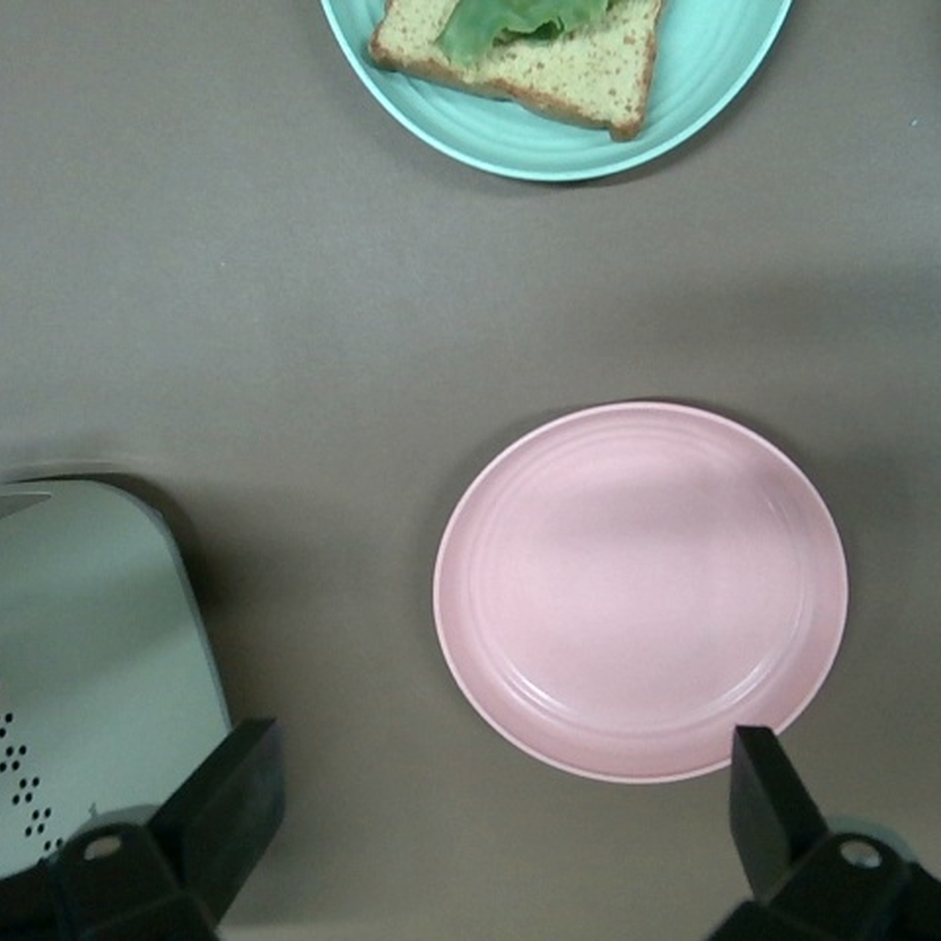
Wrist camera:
Query: How long is a straight line from the fingertips to the blue plate located at (714, 40)? (in inches) Just the number.
Result: 11.8
Query: How long is a straight line from the fingertips to the bread slice located at (587, 77)? (in inches) Just the number.
Result: 10.6
